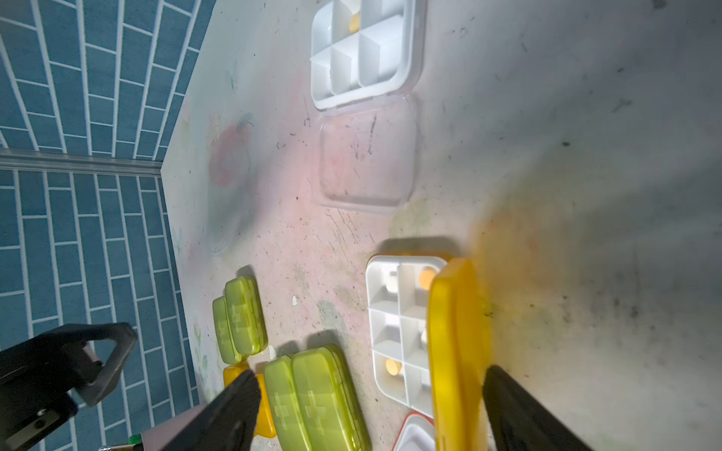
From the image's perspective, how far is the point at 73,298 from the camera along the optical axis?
1.954ft

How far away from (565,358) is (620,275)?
44 mm

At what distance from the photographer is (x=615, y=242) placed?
106 mm

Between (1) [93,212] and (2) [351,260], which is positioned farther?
(1) [93,212]

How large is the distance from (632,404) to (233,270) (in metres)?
0.43

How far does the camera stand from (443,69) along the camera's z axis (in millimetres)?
148

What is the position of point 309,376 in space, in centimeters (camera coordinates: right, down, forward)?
(-4.9, 12.4, 23.4)

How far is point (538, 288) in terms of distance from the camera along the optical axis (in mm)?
126

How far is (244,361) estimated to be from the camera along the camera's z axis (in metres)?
0.39

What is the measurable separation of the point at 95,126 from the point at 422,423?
0.81 meters

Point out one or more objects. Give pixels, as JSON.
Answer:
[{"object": "orange-yellow lid", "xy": [449, 332]}]

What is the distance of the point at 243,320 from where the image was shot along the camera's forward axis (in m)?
0.34

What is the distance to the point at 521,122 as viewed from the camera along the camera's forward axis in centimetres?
12.5

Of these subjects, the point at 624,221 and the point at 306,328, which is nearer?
the point at 624,221

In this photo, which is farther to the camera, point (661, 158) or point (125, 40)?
point (125, 40)

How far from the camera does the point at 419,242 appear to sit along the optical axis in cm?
16.9

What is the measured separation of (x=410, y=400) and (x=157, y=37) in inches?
23.77

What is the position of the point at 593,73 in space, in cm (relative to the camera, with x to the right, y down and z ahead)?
(9.6, -6.2, 10.6)
